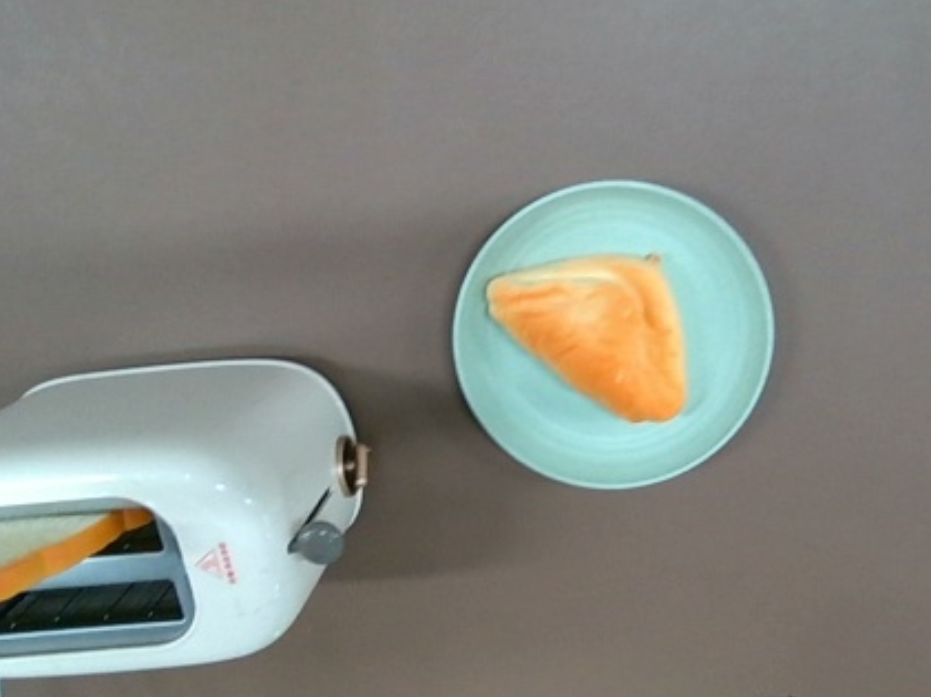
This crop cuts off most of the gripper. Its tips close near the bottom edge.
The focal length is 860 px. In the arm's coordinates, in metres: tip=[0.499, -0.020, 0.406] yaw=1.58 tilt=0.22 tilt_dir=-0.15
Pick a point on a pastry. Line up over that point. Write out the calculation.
Pastry: pixel (598, 333)
Where the gripper would land: (573, 279)
Gap right in the picture ≈ 0.015 m
Gap up in the picture ≈ -0.030 m
Picture right, in the arm's axes = (cos(yaw), sin(yaw)) = (cos(1.58), sin(1.58)) = (-0.009, 1.000)
Picture up, in the arm's axes = (-sin(yaw), cos(yaw)) = (-1.000, -0.009)
Move = gap right × picture right + gap up × picture up = 0.015 × (-0.009, 1.000) + (-0.030) × (-1.000, -0.009) = (0.030, 0.015) m
Target = tip + move = (0.499, -0.020) + (0.030, 0.015) = (0.529, -0.005) m
Distance to move = √(0.030² + 0.015²) = 0.034 m
Lined up before moving (within 0.02 m)? 0.034 ≥ 0.02, so no
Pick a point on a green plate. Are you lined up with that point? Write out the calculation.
Green plate: pixel (724, 290)
Where the gripper would land: (573, 279)
Gap right in the picture ≈ 0.094 m
Gap up in the picture ≈ -0.014 m
Picture right, in the arm's axes = (cos(yaw), sin(yaw)) = (cos(1.58), sin(1.58)) = (-0.009, 1.000)
Picture up, in the arm's axes = (-sin(yaw), cos(yaw)) = (-1.000, -0.009)
Move = gap right × picture right + gap up × picture up = 0.094 × (-0.009, 1.000) + (-0.014) × (-1.000, -0.009) = (0.013, 0.094) m
Target = tip + move = (0.499, -0.020) + (0.013, 0.094) = (0.512, 0.074) m
Distance to move = √(0.013² + 0.094²) = 0.095 m
Lined up (within 0.02 m)? 0.095 ≥ 0.02, so no
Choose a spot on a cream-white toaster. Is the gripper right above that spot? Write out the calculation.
Cream-white toaster: pixel (111, 496)
Where the gripper would land: (573, 279)
Gap right in the picture ≈ -0.228 m
Gap up in the picture ≈ -0.078 m
Picture right, in the arm's axes = (cos(yaw), sin(yaw)) = (cos(1.58), sin(1.58)) = (-0.009, 1.000)
Picture up, in the arm's axes = (-sin(yaw), cos(yaw)) = (-1.000, -0.009)
Move = gap right × picture right + gap up × picture up = -0.228 × (-0.009, 1.000) + (-0.078) × (-1.000, -0.009) = (0.080, -0.227) m
Target = tip + move = (0.499, -0.020) + (0.080, -0.227) = (0.579, -0.247) m
Distance to move = √(0.080² + (-0.227)²) = 0.241 m
Lined up (within 0.02 m)? 0.241 ≥ 0.02, so no
